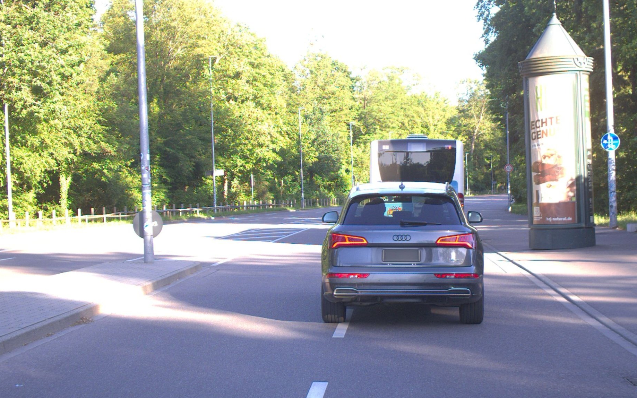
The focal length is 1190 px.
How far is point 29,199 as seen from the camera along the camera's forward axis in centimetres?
6441

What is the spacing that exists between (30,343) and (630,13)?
35082 mm

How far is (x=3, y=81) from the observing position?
166ft

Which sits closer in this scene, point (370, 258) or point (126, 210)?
point (370, 258)

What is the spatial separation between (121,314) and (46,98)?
47.3m

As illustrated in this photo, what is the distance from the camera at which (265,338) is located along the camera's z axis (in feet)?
42.5

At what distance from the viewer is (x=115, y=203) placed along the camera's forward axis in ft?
253

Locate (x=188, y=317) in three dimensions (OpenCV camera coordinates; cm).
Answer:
(-166, 150, 1517)

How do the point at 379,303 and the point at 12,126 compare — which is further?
the point at 12,126

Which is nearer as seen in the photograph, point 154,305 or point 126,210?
point 154,305

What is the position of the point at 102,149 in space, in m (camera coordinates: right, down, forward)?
(-12.45, -2.82, 68.57)

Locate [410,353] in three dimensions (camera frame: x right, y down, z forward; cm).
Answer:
(91, 153, 1185)

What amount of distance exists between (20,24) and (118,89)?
13.1 meters

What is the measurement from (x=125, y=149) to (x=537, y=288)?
170ft

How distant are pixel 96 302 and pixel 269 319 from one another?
262cm

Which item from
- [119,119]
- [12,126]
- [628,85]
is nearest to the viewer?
[628,85]

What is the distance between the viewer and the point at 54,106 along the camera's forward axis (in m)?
61.0

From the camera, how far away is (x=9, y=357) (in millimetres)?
11140

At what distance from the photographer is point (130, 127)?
2795 inches

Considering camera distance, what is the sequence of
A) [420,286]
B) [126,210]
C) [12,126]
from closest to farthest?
[420,286] < [12,126] < [126,210]

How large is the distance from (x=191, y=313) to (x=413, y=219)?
419cm

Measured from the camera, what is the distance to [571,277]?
66.7 ft

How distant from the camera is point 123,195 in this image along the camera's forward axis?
251ft
